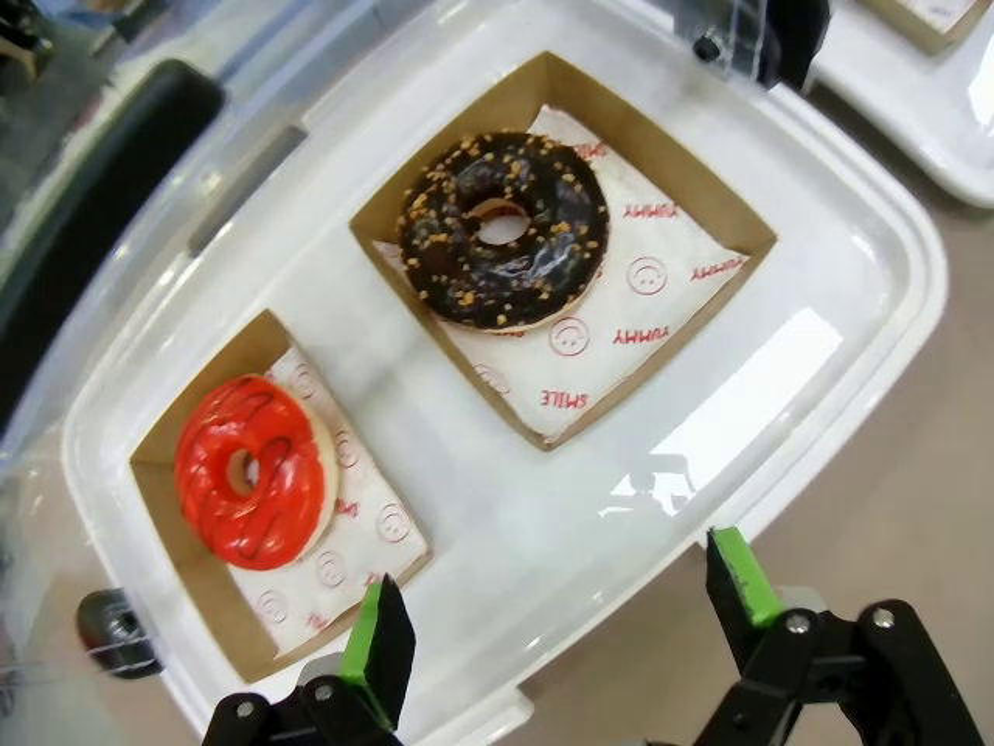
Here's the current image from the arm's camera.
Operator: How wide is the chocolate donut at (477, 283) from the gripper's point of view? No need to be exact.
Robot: 9 cm
